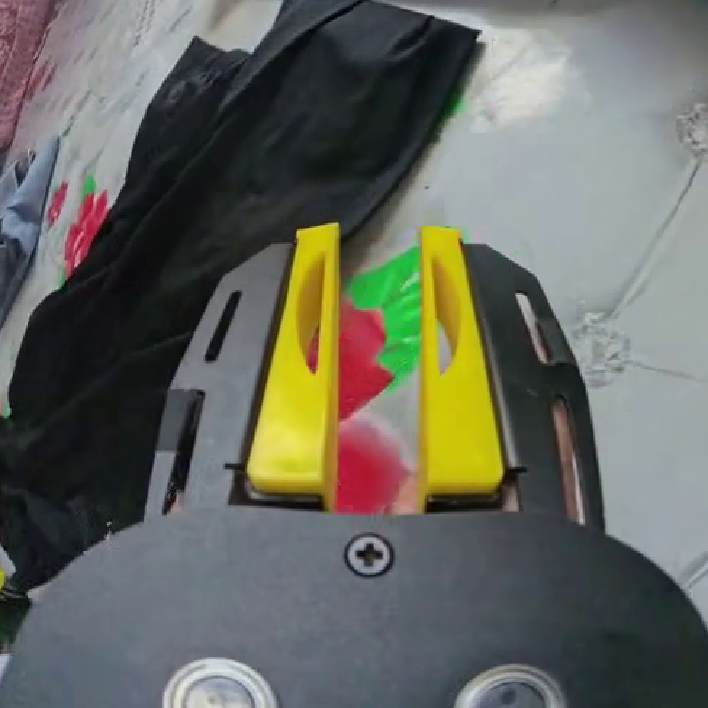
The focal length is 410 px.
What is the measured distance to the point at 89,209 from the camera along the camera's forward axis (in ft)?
1.455

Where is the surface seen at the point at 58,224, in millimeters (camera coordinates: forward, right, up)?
(505, -454, 169)

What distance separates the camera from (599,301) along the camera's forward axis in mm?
169

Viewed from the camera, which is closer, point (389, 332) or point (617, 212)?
point (617, 212)

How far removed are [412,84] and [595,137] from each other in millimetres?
109

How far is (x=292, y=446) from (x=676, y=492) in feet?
0.594

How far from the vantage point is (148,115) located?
317 millimetres

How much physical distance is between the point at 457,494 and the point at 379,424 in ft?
0.516

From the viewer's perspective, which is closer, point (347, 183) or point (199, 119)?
point (347, 183)

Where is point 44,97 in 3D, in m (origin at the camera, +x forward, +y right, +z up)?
(0.711, -0.805, 0.588)

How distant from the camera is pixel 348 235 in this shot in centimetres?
22.9

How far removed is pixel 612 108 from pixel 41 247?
0.760m

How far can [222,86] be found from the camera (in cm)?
27.2

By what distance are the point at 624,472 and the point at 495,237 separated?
0.425 ft

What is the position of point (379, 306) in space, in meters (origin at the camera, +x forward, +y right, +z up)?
(0.226, 0.014, 0.026)

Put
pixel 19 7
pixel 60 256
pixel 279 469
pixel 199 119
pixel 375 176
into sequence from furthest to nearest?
pixel 19 7 → pixel 60 256 → pixel 199 119 → pixel 375 176 → pixel 279 469

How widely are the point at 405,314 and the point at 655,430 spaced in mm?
136

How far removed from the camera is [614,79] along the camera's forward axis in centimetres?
15.4

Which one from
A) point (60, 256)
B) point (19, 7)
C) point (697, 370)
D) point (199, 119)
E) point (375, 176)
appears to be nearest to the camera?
point (697, 370)

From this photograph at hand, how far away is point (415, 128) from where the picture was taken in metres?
0.209

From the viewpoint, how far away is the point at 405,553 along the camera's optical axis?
0.054 meters

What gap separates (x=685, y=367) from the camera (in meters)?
0.149
